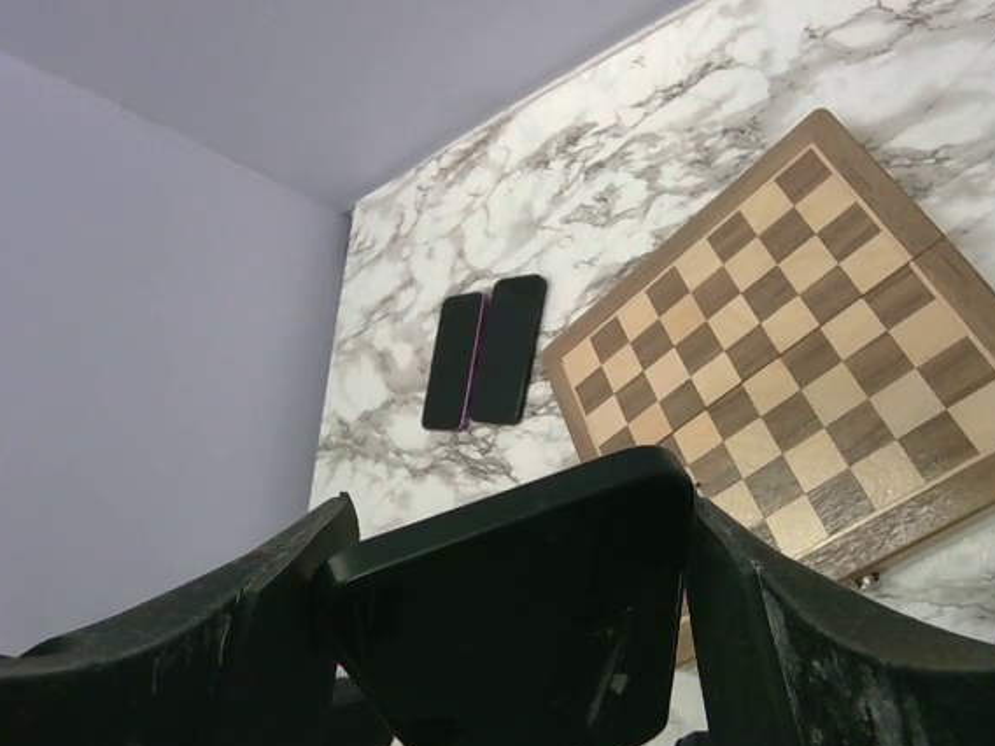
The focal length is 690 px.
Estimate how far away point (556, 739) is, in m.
0.156
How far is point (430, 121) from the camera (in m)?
0.811
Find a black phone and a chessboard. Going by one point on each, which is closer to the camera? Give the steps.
Black phone: at (514, 316), depth ≈ 67.0 cm
Chessboard: at (845, 389), depth ≈ 41.8 cm
Depths: 41.8 < 67.0
Closer to the camera: chessboard
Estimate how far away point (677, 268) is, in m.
0.528
